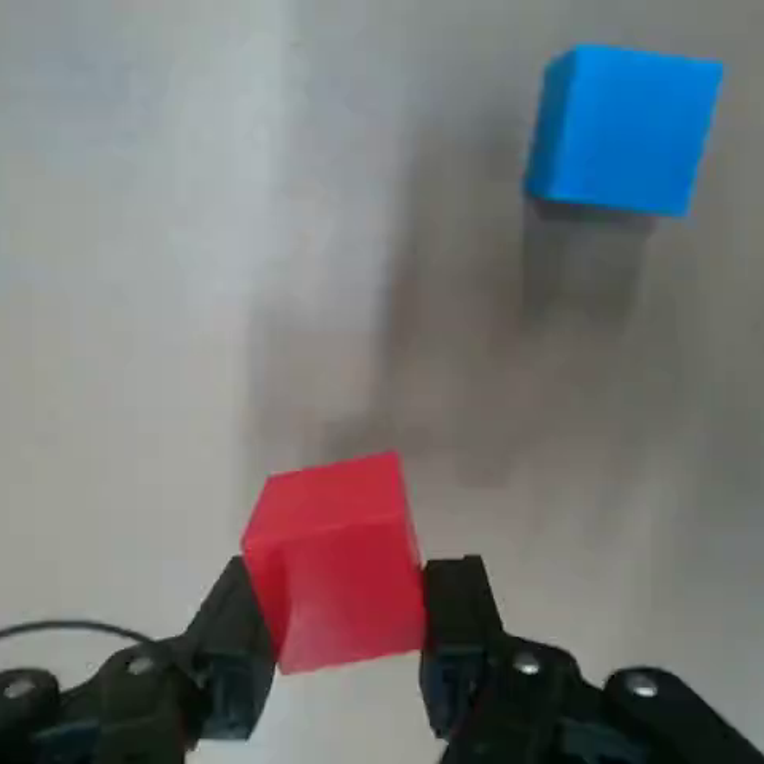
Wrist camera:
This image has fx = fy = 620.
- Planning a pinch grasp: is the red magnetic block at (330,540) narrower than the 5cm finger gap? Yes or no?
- Yes
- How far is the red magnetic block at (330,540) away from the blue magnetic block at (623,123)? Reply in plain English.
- Taking depth into account, the red magnetic block at (330,540) and the blue magnetic block at (623,123) are 11.7cm apart.
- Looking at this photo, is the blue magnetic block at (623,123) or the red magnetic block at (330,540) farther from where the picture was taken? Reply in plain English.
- Comparing the red magnetic block at (330,540) and the blue magnetic block at (623,123), the more distant object is the blue magnetic block.
